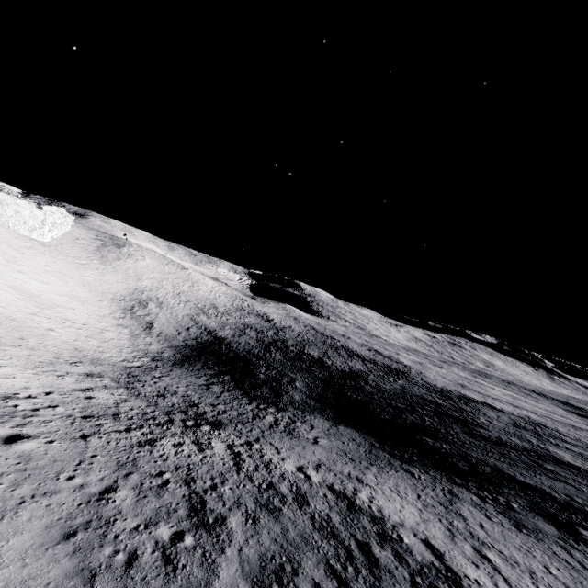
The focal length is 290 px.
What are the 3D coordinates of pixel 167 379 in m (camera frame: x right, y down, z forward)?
(-16.26, 11.06, 37.84)

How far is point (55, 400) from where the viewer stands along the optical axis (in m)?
19.6

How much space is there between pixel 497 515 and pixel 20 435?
89.9ft

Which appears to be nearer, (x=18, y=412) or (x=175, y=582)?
(x=175, y=582)

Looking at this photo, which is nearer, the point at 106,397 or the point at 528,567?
the point at 528,567

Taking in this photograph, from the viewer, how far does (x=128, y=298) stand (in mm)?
67000

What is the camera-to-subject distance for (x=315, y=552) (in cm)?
1128

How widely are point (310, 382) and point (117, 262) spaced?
6083 cm

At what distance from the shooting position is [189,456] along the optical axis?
17172 mm

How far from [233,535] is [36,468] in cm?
814

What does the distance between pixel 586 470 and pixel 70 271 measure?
86.3m

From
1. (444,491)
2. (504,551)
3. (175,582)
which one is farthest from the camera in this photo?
(444,491)

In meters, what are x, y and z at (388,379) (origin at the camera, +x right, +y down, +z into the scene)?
(20.07, 18.31, 62.66)

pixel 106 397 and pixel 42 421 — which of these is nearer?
pixel 42 421

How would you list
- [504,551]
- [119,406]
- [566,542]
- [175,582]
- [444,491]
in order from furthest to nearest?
[119,406] > [444,491] > [566,542] > [504,551] > [175,582]

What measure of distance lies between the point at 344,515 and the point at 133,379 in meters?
27.7

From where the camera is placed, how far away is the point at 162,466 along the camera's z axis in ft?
48.8

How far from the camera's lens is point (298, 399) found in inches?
1654

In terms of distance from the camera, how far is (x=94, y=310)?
54.3 m

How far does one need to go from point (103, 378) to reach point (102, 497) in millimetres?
22450

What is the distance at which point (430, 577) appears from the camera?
37.9 ft

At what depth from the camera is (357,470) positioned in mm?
21781

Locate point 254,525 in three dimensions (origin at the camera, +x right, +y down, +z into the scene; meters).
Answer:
(-1.59, 9.45, 11.98)
